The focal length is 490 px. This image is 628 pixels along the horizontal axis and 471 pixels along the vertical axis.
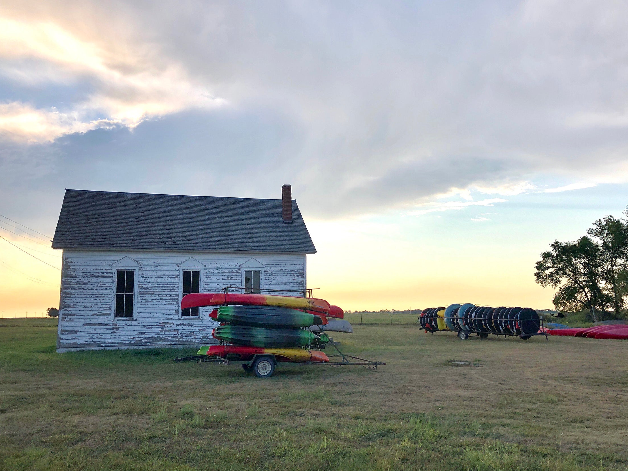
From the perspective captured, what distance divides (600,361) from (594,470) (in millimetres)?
13764

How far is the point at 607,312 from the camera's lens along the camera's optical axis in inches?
1793

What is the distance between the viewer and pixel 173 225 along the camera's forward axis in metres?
23.5

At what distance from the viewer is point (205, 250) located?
22.4 meters

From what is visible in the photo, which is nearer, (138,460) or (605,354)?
(138,460)

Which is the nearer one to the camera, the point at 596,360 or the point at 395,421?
the point at 395,421

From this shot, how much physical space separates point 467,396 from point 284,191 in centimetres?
1685

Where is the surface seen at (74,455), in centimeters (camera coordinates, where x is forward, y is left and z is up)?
(645, 319, -293)

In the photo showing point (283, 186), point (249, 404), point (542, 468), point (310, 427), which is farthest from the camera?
point (283, 186)

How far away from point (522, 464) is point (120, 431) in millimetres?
5908

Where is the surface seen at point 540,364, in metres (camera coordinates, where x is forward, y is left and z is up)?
(16.78, -7.76, -4.45)

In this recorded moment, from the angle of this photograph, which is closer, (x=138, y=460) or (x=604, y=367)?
(x=138, y=460)

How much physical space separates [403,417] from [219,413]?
3.34m

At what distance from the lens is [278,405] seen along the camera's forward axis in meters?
9.74

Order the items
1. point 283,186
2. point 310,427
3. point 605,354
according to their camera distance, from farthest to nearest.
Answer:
point 283,186
point 605,354
point 310,427

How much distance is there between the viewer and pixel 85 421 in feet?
27.4

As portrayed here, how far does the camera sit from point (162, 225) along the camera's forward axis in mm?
23386

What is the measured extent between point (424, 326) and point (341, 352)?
16.2 metres

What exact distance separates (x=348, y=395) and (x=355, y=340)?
666 inches

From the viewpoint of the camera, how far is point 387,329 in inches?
1560

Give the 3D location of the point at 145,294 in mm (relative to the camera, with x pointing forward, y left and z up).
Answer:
(21616, 7536, -2643)

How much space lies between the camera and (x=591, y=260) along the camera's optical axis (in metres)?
46.3

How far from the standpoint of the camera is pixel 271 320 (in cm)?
1441
